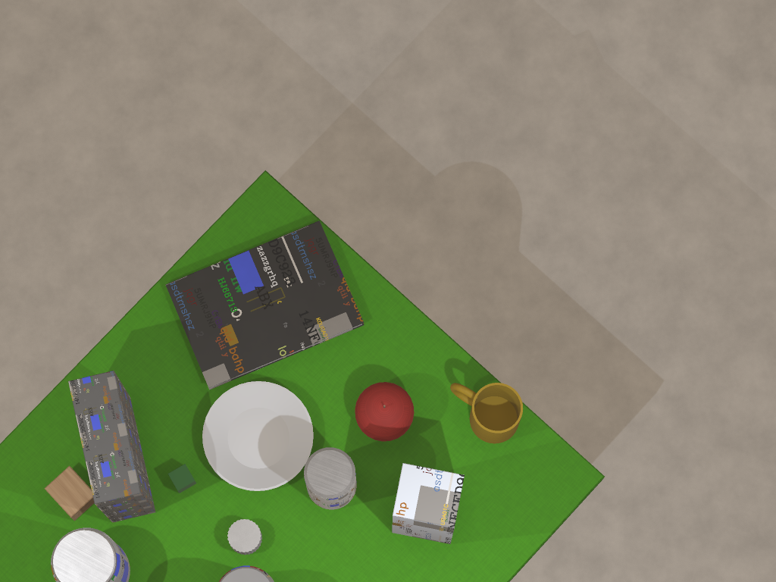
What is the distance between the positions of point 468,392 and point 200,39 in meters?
1.08

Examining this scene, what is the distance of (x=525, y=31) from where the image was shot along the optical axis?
153.75 inches

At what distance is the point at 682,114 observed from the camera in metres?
3.88

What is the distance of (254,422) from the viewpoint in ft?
10.30

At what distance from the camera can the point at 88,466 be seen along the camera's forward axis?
2932 millimetres

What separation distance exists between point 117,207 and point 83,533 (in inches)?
38.57

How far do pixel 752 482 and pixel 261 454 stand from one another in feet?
3.19

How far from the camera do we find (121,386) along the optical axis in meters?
3.03

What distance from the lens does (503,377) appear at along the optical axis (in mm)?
3780

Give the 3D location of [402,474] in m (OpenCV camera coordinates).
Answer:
(0.018, 0.229, 2.938)

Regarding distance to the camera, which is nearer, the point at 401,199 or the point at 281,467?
the point at 281,467

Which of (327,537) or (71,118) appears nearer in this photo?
(327,537)

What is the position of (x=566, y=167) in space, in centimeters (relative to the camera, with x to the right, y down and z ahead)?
(29.2, -20.2, 385.5)

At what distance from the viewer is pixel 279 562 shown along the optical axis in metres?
3.10

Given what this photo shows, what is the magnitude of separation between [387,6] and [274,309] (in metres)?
0.92

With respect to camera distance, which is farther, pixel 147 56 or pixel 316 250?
pixel 147 56

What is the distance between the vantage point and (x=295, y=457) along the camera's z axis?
3.12 m

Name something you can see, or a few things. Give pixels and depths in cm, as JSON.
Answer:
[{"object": "block", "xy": [71, 492], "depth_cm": 308.2}, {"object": "mug", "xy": [492, 411], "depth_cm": 314.2}]
